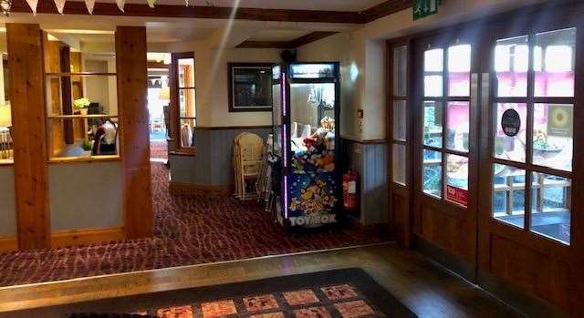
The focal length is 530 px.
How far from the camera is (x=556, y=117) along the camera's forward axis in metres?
3.34

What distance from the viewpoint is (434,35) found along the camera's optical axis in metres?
4.60

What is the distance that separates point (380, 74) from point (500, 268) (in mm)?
2337

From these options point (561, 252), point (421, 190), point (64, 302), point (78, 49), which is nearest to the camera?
point (561, 252)

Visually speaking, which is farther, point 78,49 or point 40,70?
point 78,49

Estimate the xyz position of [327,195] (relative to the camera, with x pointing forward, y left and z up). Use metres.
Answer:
(5.80, -0.38, -0.40)

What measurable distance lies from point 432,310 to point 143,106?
335 cm

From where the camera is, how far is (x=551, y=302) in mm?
3385

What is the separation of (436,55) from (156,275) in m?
3.07

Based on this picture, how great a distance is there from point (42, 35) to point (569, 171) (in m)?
4.67

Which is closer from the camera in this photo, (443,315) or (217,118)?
(443,315)

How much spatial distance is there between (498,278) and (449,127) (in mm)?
1304

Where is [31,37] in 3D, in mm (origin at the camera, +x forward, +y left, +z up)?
(5027, 2458, 1145)

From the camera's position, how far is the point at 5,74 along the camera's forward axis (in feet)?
24.4

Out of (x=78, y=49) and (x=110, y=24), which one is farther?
(x=78, y=49)

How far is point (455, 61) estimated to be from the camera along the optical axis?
436 cm

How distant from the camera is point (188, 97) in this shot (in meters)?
8.24

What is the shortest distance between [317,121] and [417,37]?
5.58ft

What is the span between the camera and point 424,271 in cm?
454

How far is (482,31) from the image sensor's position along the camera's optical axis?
398cm

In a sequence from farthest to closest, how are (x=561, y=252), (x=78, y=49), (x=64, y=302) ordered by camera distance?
(x=78, y=49)
(x=64, y=302)
(x=561, y=252)

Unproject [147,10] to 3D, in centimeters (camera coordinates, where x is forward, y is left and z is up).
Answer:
(484, 131, 135)

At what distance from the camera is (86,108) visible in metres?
6.09
